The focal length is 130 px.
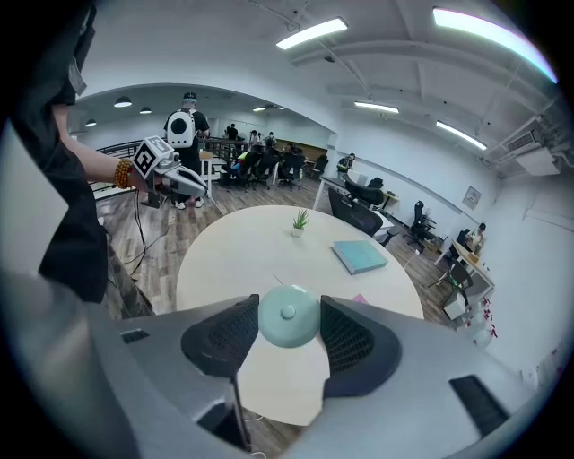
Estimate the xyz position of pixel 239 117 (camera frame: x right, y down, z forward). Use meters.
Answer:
(-2.318, -5.337, 5.058)

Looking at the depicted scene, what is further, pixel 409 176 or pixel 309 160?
pixel 309 160

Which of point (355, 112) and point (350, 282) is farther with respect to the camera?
point (355, 112)

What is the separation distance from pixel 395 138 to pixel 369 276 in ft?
16.800

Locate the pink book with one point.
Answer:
(360,300)

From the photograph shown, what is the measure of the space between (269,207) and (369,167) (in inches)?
195.19

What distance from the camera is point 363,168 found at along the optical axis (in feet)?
14.275

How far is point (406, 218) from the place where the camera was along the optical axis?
364.5 cm

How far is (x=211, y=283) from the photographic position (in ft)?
1.119

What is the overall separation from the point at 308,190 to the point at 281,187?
97.4 centimetres

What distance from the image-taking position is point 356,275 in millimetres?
499

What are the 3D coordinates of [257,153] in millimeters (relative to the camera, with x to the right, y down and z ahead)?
(-619, -1530, 2414)

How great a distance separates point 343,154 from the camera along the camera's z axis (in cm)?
469.2

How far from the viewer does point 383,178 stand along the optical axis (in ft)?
12.903

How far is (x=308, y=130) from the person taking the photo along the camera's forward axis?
527.7 centimetres

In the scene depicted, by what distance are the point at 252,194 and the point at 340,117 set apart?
14.811 feet

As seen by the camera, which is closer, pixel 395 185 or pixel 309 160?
pixel 395 185

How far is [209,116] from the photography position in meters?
4.404
